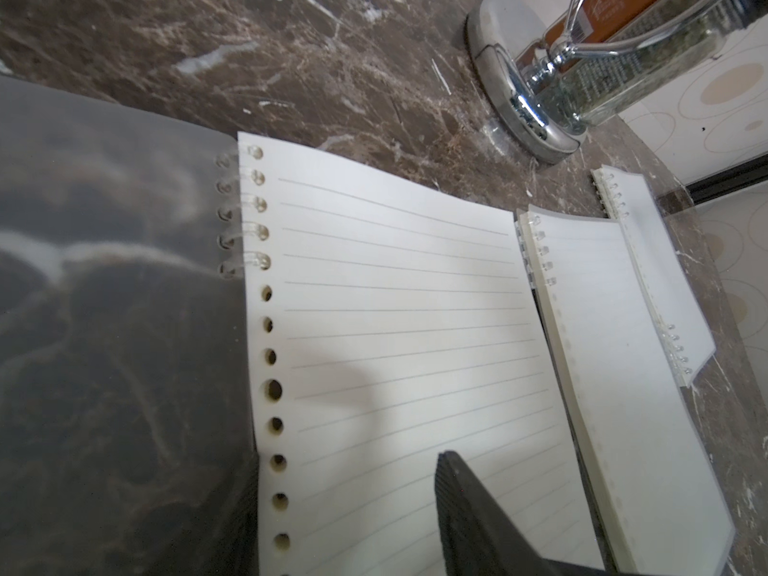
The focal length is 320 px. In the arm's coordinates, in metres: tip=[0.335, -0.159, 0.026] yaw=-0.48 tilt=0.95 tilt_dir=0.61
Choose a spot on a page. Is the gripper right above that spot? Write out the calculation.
Page: at (402, 366)
Spot straight below the gripper: (320, 462)
Offset right in the image ~ 0.037 m
Offset up in the image ~ 0.031 m
Image right, in the arm's axes = (cos(yaw), sin(yaw)) = (cos(-0.48), sin(-0.48)) = (0.887, -0.462)
Image up, in the arm's axes = (-sin(yaw), cos(yaw)) = (0.462, 0.887)
Move = offset right * image right + offset up * image up = 0.037 * (0.887, -0.462) + 0.031 * (0.462, 0.887) = (0.047, 0.010) m
Target = tip + move = (0.335, -0.159) + (0.047, 0.010) = (0.382, -0.149) m
Length of the move = sqrt(0.047**2 + 0.010**2) = 0.048 m
Lined up (within 0.02 m)? 0.048 >= 0.02, so no
